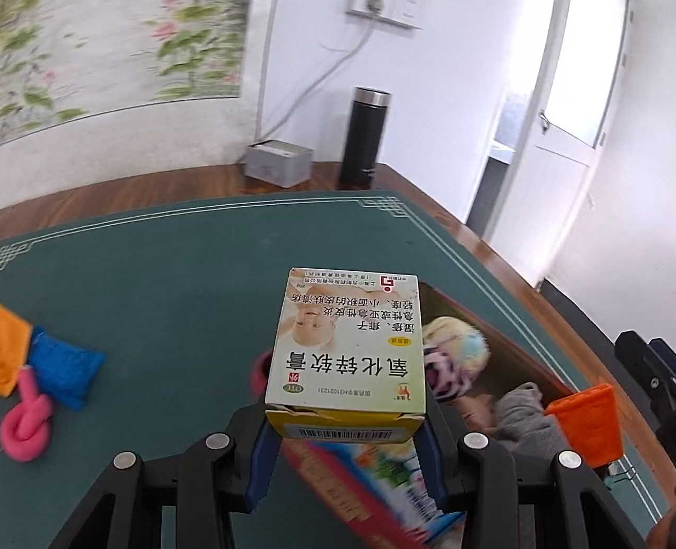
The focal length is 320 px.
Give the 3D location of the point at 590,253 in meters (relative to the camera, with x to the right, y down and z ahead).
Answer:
(1.249, -0.126, 1.242)

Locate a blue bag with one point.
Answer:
(64, 369)

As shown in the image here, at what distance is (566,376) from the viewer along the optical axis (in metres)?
0.288

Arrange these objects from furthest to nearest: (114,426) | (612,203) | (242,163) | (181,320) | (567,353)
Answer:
(612,203)
(242,163)
(567,353)
(181,320)
(114,426)

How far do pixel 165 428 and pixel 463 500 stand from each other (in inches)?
8.46

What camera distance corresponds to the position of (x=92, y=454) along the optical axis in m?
0.157

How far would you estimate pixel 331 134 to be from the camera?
0.685 metres

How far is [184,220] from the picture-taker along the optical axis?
1.377 feet

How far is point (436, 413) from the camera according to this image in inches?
3.35

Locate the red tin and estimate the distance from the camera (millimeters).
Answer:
(495, 340), 245 millimeters

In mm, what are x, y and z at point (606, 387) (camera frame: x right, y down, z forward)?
(175, 71, 146)

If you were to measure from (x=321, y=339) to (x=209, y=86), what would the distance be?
0.626 metres

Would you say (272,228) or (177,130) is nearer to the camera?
(272,228)

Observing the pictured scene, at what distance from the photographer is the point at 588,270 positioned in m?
1.268

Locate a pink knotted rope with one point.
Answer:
(24, 427)

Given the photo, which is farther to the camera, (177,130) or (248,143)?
(248,143)

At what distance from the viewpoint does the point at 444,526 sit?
127 millimetres

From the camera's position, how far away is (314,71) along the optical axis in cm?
57.9

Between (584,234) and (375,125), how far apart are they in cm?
136.1

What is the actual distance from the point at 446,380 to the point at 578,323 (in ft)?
5.465
